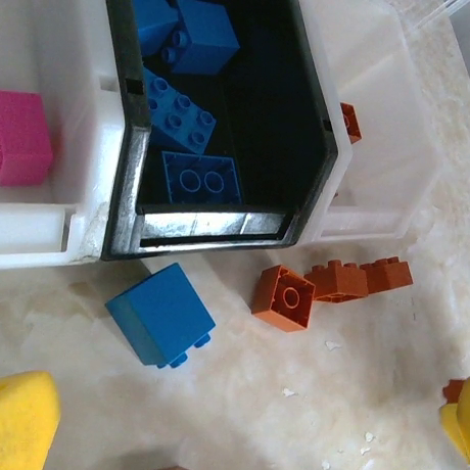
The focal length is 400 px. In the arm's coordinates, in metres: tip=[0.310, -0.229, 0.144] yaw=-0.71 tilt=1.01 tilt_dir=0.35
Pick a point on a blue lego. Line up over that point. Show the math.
Blue lego: pixel (160, 314)
Going straight down, the gripper lands at: (88, 398)
Error right in the picture ≈ 0.018 m
Error up in the picture ≈ 0.038 m
Picture right, in the arm's axes = (cos(yaw), sin(yaw)) = (cos(-0.71), sin(-0.71)) = (0.758, -0.652)
Picture up, in the arm's axes = (-sin(yaw), cos(yaw)) = (0.652, 0.758)
Move = error right × picture right + error up × picture up = 0.018 × (0.758, -0.652) + 0.038 × (0.652, 0.758) = (0.038, 0.017) m
Goal = tip + move = (0.310, -0.229) + (0.038, 0.017) = (0.348, -0.212) m
Length of the move = √(0.038² + 0.017²) = 0.042 m
Already lined up (within 0.02 m)? 0.042 ≥ 0.02, so no
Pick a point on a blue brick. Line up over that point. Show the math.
Blue brick: pixel (201, 179)
Going straight down, the gripper lands at: (88, 398)
Error right in the picture ≈ 0.038 m
Error up in the picture ≈ 0.121 m
Picture right, in the arm's axes = (cos(yaw), sin(yaw)) = (cos(-0.71), sin(-0.71)) = (0.758, -0.652)
Picture up, in the arm's axes = (-sin(yaw), cos(yaw)) = (0.652, 0.758)
Move = error right × picture right + error up × picture up = 0.038 × (0.758, -0.652) + 0.121 × (0.652, 0.758) = (0.108, 0.067) m
Goal = tip + move = (0.310, -0.229) + (0.108, 0.067) = (0.418, -0.162) m
Length of the move = √(0.108² + 0.067²) = 0.127 m
Already lined up (within 0.02 m)? 0.127 ≥ 0.02, so no
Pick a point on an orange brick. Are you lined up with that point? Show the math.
Orange brick: pixel (283, 300)
Going straight down, the gripper lands at: (88, 398)
Error right in the picture ≈ 0.100 m
Error up in the picture ≈ 0.058 m
Picture right, in the arm's axes = (cos(yaw), sin(yaw)) = (cos(-0.71), sin(-0.71)) = (0.758, -0.652)
Picture up, in the arm's axes = (-sin(yaw), cos(yaw)) = (0.652, 0.758)
Move = error right × picture right + error up × picture up = 0.100 × (0.758, -0.652) + 0.058 × (0.652, 0.758) = (0.114, -0.021) m
Goal = tip + move = (0.310, -0.229) + (0.114, -0.021) = (0.424, -0.250) m
Length of the move = √(0.114² + (-0.021)²) = 0.116 m
Lined up (within 0.02 m)? 0.116 ≥ 0.02, so no
